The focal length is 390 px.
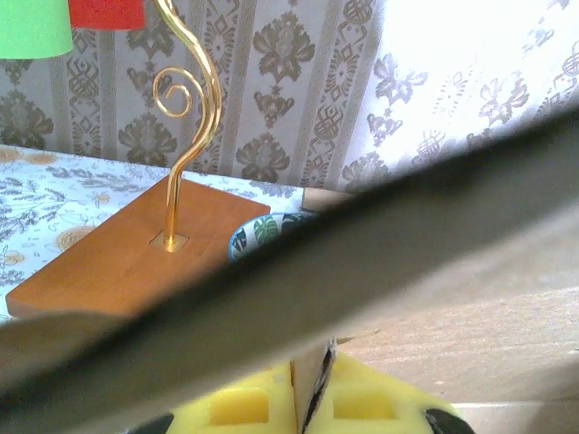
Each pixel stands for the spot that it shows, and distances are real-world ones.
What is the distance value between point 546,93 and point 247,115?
1.241 ft

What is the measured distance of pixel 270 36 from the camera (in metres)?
0.43

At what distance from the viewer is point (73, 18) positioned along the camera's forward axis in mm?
262

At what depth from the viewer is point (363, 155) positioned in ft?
1.68

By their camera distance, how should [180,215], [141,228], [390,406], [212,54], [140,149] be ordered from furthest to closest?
[140,149] → [212,54] → [180,215] → [141,228] → [390,406]

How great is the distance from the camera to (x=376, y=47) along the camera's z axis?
1.450 ft

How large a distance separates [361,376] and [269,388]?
0.058 feet

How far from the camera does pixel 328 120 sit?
1.582ft

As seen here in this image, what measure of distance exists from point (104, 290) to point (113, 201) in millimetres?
147

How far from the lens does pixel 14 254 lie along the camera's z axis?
30.8 cm

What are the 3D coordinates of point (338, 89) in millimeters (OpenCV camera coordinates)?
(58, -151, 463)

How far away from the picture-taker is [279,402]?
2.61 inches

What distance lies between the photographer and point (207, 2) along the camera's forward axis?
40.4 centimetres

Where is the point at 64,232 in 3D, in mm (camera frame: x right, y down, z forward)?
(-198, 14, 342)

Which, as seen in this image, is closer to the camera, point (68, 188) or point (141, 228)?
point (141, 228)

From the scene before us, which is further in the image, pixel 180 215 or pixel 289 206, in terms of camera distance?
pixel 289 206

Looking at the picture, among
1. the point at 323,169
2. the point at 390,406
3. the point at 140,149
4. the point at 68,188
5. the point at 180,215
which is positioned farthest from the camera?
the point at 323,169

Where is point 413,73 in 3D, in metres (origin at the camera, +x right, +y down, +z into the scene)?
(0.147, -0.170, 0.461)

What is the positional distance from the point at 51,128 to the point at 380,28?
0.40 metres

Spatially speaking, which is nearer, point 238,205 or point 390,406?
point 390,406

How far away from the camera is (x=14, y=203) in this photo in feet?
1.18

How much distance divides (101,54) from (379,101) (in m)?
0.32

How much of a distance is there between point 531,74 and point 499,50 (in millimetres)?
57
